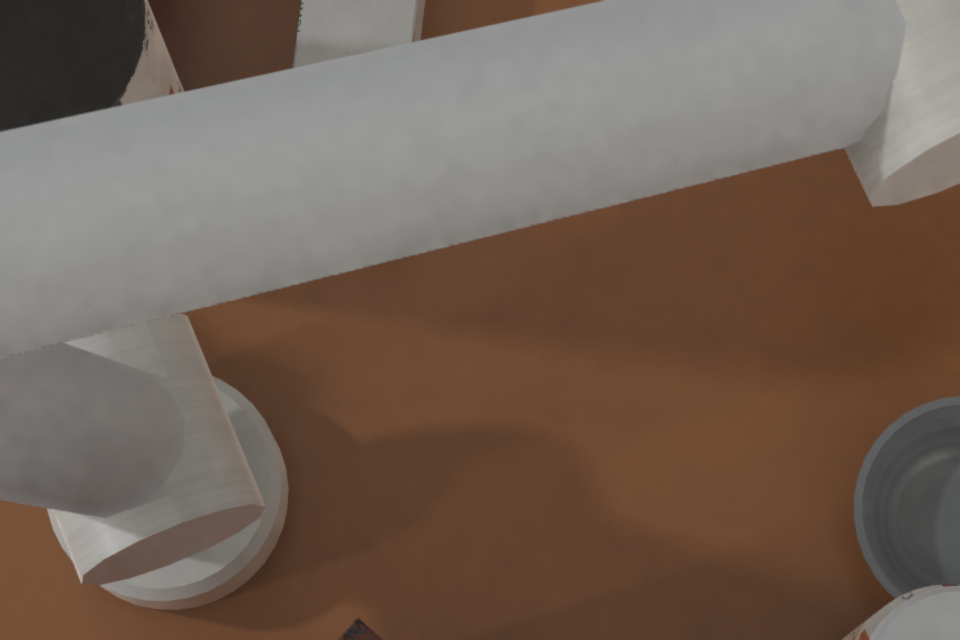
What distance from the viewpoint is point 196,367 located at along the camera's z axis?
82.2cm

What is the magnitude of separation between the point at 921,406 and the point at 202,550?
0.861 feet

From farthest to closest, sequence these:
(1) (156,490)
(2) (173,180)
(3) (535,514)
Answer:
(3) (535,514)
(1) (156,490)
(2) (173,180)

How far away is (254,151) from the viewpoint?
564mm

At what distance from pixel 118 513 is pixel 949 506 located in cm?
31.3

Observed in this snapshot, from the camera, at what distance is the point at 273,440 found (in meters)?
0.902

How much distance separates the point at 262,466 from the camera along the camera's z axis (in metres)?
0.896

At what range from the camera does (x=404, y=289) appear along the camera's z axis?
0.946 meters

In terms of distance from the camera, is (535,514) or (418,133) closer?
(418,133)

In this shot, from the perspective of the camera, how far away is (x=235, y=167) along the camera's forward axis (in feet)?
1.841

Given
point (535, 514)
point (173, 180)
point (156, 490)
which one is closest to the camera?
point (173, 180)

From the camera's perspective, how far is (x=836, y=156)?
3.136 ft

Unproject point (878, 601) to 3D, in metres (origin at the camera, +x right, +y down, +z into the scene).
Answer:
(0.145, 0.103, 0.918)

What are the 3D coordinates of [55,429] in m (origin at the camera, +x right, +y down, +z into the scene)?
(-0.118, 0.030, 0.698)

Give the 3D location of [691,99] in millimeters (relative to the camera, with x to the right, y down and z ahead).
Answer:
(51, -53, 602)

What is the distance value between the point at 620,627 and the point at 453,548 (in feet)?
0.222

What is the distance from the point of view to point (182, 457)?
31.55 inches

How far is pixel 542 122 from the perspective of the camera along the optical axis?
587 mm

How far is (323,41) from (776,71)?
34.7 centimetres

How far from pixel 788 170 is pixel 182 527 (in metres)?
0.289

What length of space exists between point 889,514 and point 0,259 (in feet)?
1.511

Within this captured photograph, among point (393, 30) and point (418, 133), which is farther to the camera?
point (393, 30)
